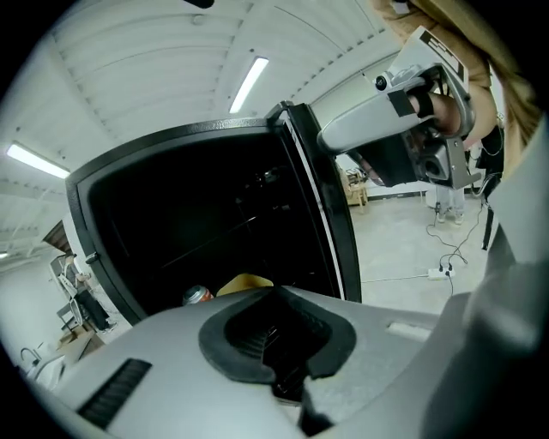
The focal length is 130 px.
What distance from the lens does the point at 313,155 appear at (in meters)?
0.220

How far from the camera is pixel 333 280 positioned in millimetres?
289

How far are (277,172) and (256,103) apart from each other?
3383 mm

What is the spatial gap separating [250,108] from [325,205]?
3541 mm

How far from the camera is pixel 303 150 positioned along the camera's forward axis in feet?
0.735

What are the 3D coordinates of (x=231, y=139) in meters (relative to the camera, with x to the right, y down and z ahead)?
(-0.069, -0.127, 0.181)

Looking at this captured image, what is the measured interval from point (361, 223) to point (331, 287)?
1.954 metres

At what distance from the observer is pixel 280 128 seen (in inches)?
8.78

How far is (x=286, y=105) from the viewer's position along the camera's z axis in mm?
197

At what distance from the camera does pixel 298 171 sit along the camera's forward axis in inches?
9.49

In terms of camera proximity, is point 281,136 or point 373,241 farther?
point 373,241

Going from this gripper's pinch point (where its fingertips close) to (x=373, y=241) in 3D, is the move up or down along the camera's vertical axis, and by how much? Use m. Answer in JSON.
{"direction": "down", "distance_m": 0.212}

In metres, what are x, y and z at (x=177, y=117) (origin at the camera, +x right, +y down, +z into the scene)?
(-1.855, -1.934, 1.738)

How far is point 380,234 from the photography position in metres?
1.372

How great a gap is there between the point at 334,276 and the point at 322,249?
0.287 feet

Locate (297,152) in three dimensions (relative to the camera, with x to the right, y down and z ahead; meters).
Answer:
(0.043, -0.129, 0.231)

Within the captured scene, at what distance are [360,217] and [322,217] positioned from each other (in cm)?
223.5

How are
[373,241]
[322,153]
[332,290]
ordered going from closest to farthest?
1. [322,153]
2. [332,290]
3. [373,241]

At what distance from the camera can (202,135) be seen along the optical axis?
15.1 cm

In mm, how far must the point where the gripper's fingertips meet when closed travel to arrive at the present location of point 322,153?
216

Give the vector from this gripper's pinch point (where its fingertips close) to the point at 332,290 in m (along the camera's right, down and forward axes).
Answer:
(0.140, 0.129, 0.184)

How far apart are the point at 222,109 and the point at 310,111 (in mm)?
3070

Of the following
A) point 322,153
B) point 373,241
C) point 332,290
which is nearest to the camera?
point 322,153

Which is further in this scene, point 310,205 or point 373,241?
point 373,241

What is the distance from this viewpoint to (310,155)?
0.222 metres

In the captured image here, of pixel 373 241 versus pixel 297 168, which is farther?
pixel 373 241
